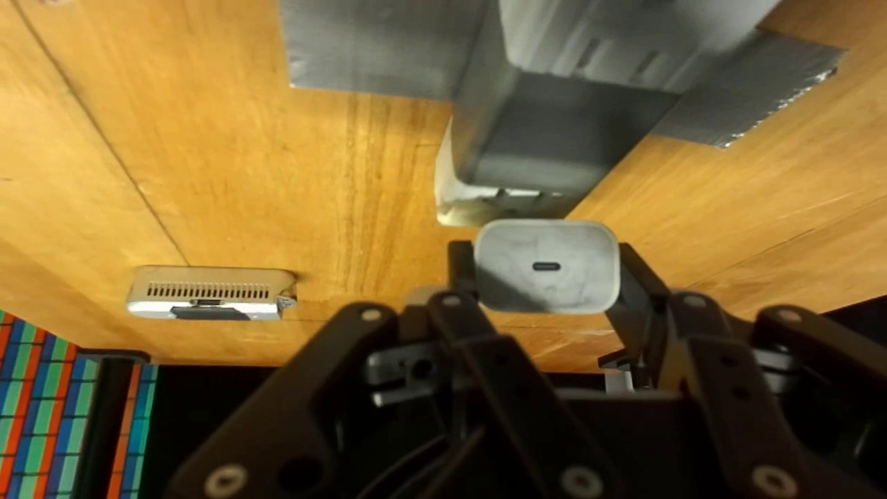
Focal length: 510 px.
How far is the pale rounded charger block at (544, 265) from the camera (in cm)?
14.5
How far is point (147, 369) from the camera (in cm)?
65.3
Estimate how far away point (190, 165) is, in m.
0.188
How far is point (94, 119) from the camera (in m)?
0.160
